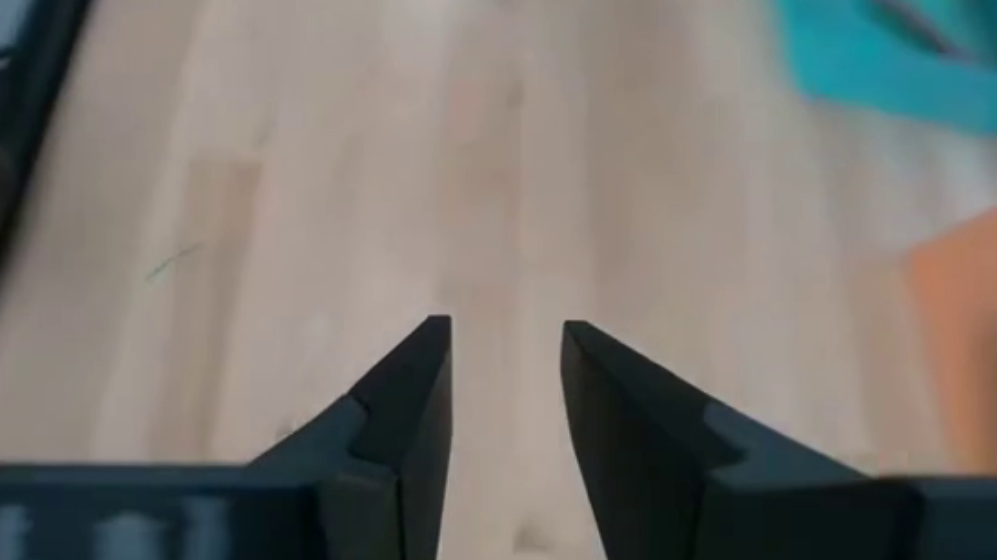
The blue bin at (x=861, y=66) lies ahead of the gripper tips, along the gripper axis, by 34.2 cm.
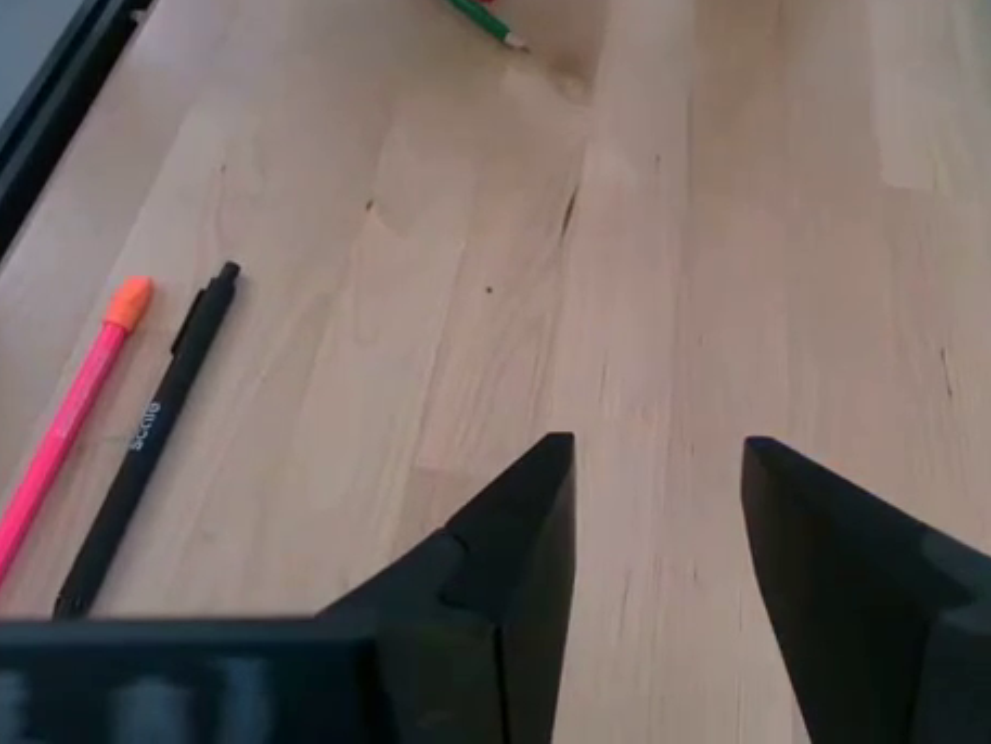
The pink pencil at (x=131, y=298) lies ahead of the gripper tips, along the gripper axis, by 17.2 cm.
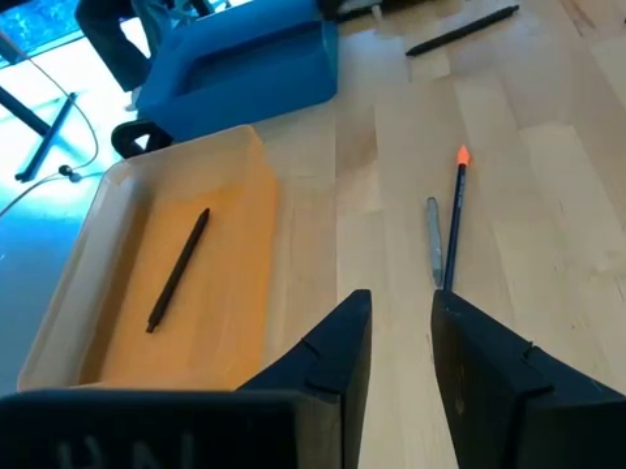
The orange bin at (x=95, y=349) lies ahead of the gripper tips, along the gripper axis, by 24.7 cm.
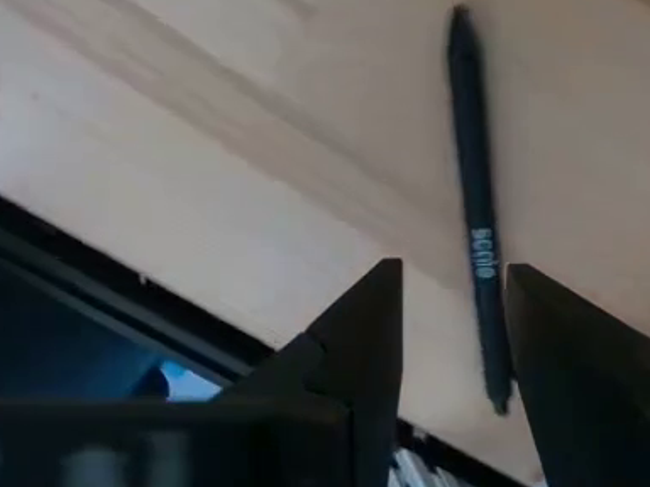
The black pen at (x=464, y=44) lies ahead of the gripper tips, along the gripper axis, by 5.5 cm.
